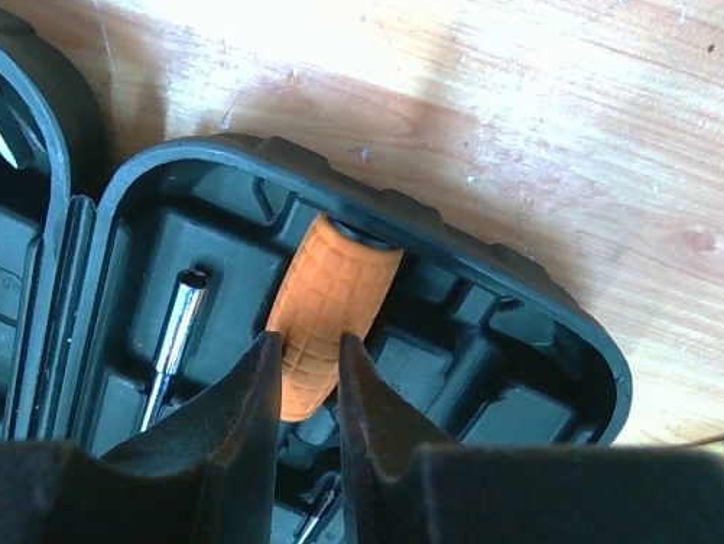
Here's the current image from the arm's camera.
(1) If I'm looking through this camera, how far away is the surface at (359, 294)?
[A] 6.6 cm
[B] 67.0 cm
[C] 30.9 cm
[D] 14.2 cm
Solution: [D] 14.2 cm
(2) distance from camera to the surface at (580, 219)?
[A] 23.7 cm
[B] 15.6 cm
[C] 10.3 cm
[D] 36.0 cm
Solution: [B] 15.6 cm
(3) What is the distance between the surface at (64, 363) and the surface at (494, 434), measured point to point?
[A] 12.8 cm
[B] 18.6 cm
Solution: [A] 12.8 cm
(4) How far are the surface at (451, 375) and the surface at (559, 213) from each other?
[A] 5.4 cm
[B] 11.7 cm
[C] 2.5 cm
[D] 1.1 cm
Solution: [A] 5.4 cm
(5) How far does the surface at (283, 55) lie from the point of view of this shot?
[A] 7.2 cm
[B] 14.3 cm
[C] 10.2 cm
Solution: [B] 14.3 cm
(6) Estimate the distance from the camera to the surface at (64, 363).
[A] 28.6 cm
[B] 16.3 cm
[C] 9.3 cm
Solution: [B] 16.3 cm
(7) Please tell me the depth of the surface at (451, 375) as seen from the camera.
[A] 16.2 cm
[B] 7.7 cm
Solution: [A] 16.2 cm
